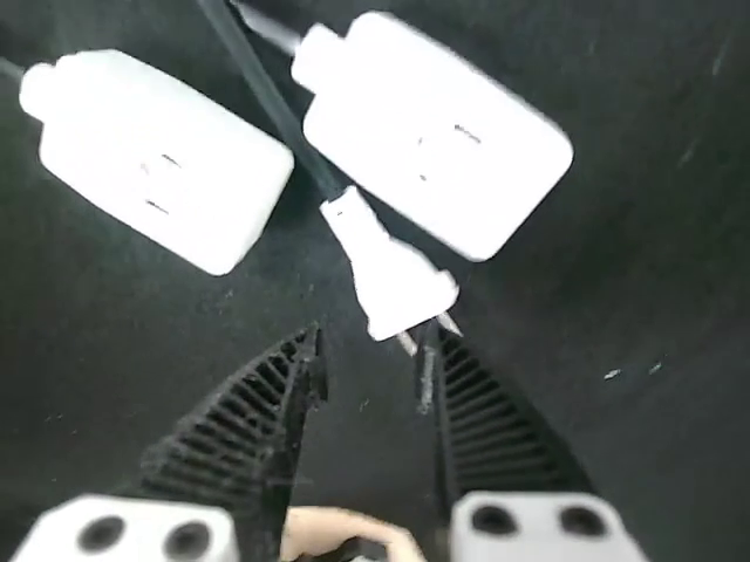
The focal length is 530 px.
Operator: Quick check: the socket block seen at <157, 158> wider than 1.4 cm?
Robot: Yep.
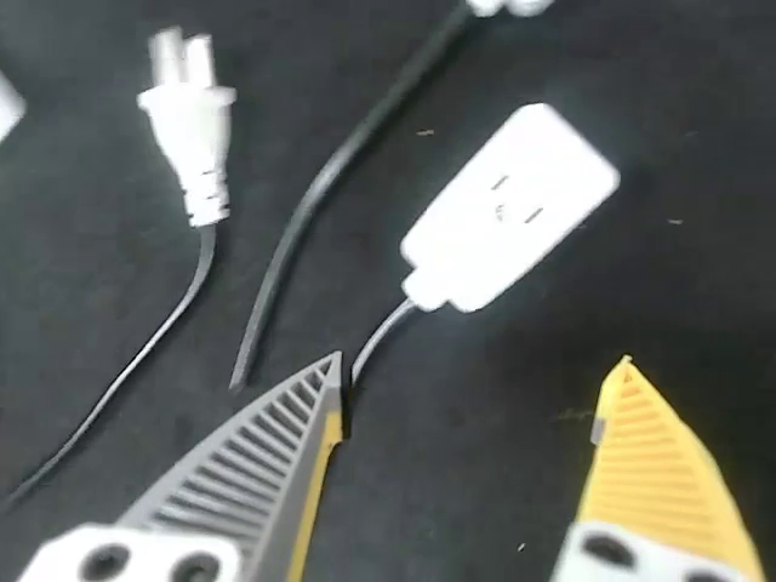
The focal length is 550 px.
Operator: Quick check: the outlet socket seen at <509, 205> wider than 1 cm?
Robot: Yep.
